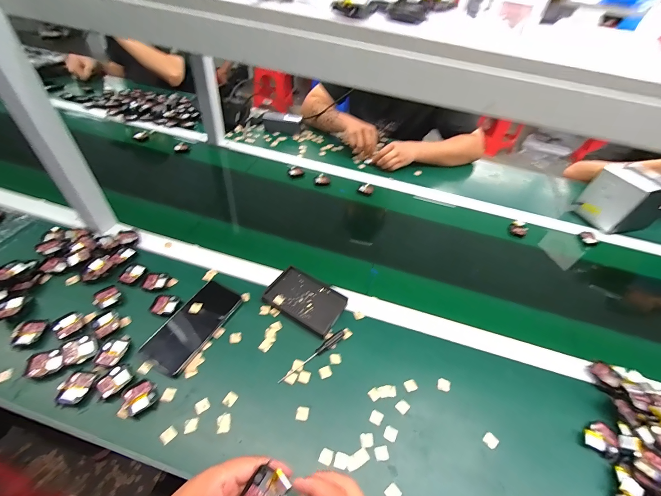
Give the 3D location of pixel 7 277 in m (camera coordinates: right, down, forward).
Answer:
(-0.554, 0.051, 0.498)

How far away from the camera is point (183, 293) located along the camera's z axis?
1.744 feet

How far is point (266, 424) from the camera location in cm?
40.7

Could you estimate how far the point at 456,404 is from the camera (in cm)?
45.3

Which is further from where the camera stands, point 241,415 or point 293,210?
point 293,210

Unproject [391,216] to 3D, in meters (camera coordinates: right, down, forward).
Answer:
(0.257, -0.132, 1.227)

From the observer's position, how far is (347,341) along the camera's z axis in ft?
1.649

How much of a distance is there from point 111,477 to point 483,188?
1506 millimetres

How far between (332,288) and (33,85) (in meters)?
0.596

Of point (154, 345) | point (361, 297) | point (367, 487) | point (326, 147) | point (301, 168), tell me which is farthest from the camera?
point (326, 147)

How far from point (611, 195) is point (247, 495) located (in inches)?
41.11

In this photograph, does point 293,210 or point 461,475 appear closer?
point 461,475

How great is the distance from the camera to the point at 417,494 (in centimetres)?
37.3

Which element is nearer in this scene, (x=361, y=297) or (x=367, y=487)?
(x=367, y=487)

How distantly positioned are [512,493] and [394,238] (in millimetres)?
940

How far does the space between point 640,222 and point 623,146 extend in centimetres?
40.3

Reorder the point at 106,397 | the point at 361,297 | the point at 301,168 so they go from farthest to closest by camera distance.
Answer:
the point at 301,168 > the point at 361,297 > the point at 106,397

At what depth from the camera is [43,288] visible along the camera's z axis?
508 mm

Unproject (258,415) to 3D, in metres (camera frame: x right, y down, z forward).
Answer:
(-0.103, 0.238, 0.413)

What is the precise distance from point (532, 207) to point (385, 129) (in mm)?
566

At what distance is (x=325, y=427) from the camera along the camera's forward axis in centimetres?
41.4

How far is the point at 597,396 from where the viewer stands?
0.474 m

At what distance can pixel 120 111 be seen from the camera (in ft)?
3.180
